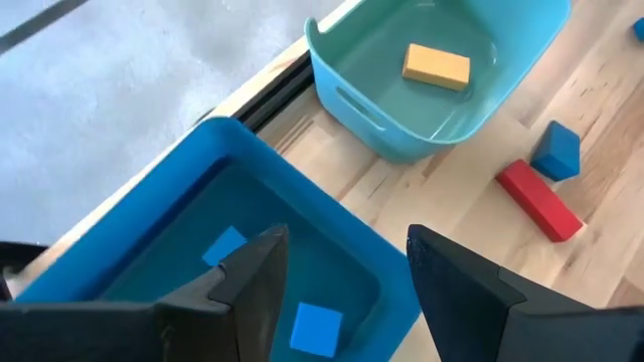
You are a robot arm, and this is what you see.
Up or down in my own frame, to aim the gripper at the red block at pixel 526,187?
down
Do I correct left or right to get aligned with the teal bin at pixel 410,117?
right
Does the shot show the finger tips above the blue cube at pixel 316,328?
yes
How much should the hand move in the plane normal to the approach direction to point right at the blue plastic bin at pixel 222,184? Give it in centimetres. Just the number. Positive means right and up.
-9.5, -3.7
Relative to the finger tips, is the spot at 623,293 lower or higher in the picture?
lower
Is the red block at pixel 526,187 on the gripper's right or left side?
right
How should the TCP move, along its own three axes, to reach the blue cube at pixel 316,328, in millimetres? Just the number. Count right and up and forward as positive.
-16, -110, 75
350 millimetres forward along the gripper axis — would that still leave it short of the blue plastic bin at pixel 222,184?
no
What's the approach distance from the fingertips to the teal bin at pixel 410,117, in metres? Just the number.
0.211
